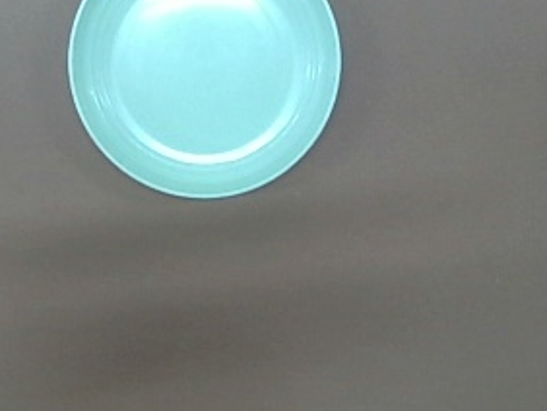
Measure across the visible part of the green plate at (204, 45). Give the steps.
True size ≈ 19.7 cm
Opposite edges: (68, 61), (340, 61)
Size in pixels = 340 − 68 = 272 px
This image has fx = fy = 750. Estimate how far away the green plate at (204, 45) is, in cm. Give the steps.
Depth = focal length × true size / size in pixels = 750 × 19.7 / 272 = 54.3 cm
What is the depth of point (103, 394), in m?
0.608
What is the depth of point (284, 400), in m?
0.612
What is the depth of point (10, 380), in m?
0.605
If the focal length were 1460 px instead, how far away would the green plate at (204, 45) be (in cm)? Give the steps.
Depth = focal length × true size / size in pixels = 1460 × 19.7 / 272 = 105.7 cm
